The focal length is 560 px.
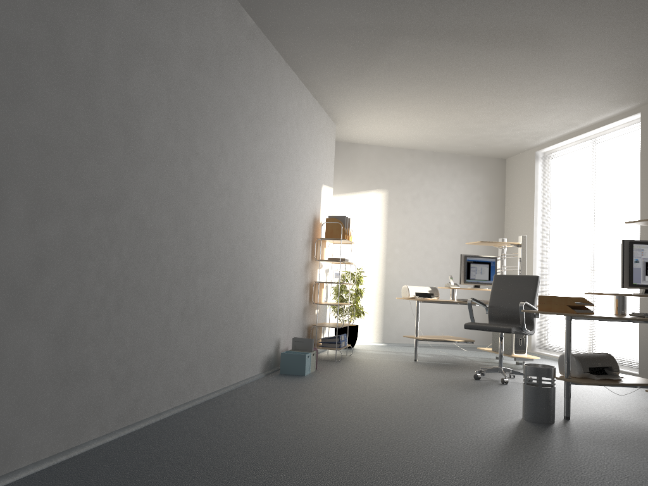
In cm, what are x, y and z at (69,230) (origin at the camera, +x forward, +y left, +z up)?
(257, 117, 6)

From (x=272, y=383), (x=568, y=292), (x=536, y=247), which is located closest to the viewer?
(x=272, y=383)

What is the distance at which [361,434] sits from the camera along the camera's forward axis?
3.23m

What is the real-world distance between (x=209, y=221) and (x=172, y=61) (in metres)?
1.10

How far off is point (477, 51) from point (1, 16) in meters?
3.96

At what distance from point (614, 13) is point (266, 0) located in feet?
8.62

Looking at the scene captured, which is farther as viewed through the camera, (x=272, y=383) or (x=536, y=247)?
(x=536, y=247)

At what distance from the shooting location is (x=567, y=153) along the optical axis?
7.73m

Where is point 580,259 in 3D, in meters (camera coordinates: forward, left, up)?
(7.16, -3.27, -0.21)

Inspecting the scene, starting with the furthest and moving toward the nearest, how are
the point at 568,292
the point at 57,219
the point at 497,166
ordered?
the point at 497,166 > the point at 568,292 > the point at 57,219

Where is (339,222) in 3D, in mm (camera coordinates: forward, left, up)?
(6595, -182, 242)

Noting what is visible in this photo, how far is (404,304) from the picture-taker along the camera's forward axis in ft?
27.7

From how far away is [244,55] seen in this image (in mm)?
4476

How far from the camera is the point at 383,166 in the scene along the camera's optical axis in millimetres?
8507

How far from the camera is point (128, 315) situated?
304cm

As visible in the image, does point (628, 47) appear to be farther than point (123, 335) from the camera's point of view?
Yes

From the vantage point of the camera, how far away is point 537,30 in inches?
180

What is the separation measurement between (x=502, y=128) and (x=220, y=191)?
4574 millimetres

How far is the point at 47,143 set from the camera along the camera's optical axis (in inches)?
95.3

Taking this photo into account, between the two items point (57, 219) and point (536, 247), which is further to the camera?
point (536, 247)

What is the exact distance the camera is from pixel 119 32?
290 centimetres

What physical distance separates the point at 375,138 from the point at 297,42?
330 centimetres

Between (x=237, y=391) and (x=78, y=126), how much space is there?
2.44 m
